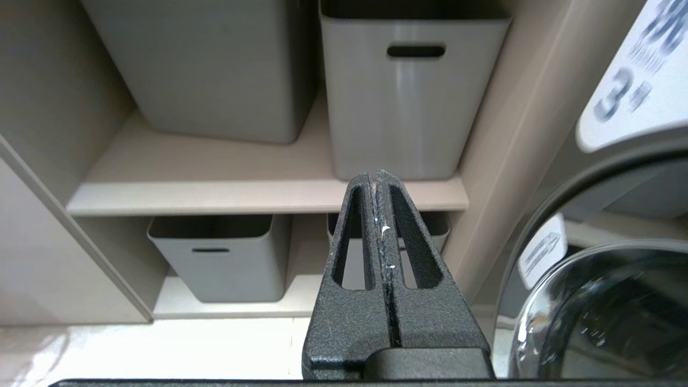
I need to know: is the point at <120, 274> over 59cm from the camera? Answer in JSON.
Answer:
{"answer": true}
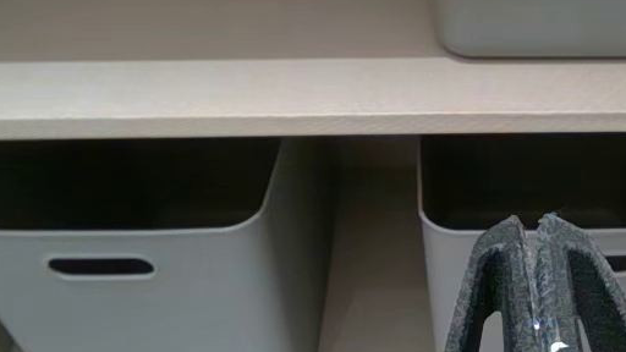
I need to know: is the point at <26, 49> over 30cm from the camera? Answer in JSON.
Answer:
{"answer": true}
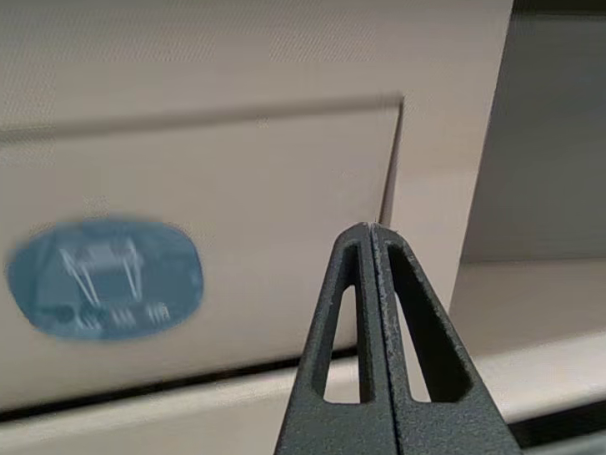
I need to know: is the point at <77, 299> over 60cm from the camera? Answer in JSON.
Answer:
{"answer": false}
